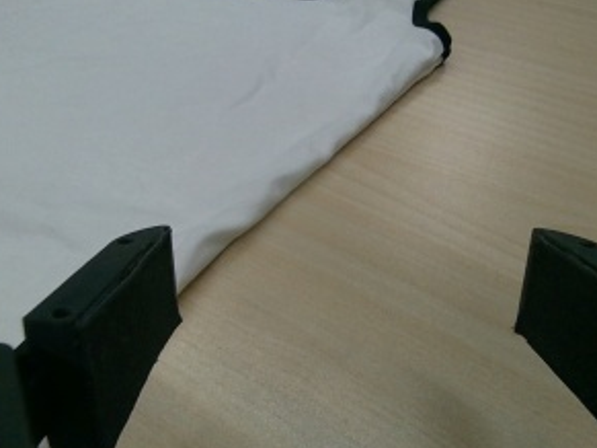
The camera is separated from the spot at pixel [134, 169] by 0.178 metres.
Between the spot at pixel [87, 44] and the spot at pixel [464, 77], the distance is 0.208 metres.
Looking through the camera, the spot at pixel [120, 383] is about 0.071 metres away.
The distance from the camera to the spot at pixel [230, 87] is 0.219 metres.
